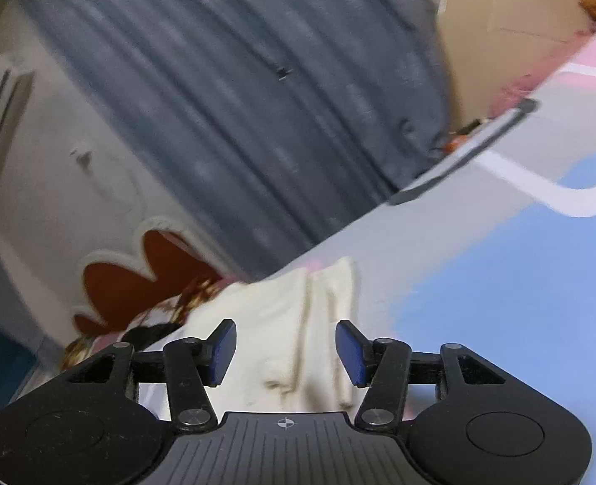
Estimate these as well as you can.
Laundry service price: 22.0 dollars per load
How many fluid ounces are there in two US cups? Two US cups hold 16 US fluid ounces.
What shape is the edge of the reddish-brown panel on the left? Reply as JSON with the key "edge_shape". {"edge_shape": "scalloped"}
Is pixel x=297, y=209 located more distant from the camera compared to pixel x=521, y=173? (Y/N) Y.
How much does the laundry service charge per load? 22.0 dollars
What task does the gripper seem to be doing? It seems to be handling or folding a cream-coloured cloth.
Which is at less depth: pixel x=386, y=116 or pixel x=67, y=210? Looks like pixel x=386, y=116.
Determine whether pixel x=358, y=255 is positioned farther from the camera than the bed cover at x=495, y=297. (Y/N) Y.
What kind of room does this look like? A bedroom
